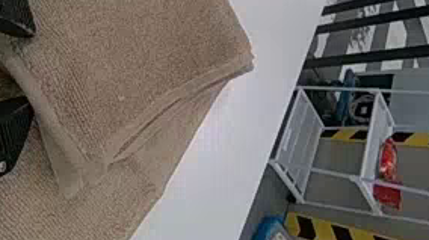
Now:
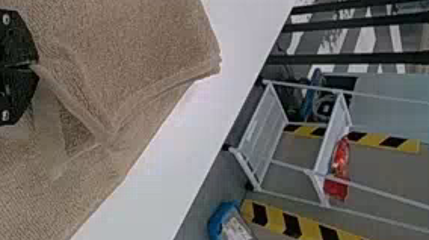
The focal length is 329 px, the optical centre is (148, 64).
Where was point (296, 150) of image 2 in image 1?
[337, 156]
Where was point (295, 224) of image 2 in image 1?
[346, 236]
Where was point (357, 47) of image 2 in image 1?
[388, 43]
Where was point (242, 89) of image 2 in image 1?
[285, 92]
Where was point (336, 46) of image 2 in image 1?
[365, 44]
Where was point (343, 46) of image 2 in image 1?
[373, 43]
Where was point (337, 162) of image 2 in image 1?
[385, 166]
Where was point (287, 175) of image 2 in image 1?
[331, 184]
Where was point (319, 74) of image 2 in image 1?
[351, 75]
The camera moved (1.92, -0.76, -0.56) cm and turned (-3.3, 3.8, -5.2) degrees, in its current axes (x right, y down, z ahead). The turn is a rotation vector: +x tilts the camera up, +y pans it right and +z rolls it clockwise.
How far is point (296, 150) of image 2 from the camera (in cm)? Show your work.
Same point in image 1: (337, 156)
Lens distortion: small
Corrected for the turn = (337, 156) rotated by (3.3, -3.8, 5.2) degrees = (299, 148)
Parallax in x = 299 − 296 = 3 px, too small to triangulate
Depth by eye ≈ 206.9 cm
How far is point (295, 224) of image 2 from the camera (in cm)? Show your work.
Same point in image 1: (346, 236)
Lens distortion: small
Corrected for the turn = (346, 236) rotated by (3.3, -3.8, 5.2) degrees = (298, 222)
Parallax in x = 298 − 295 = 3 px, too small to triangulate
Depth by eye ≈ 176.4 cm
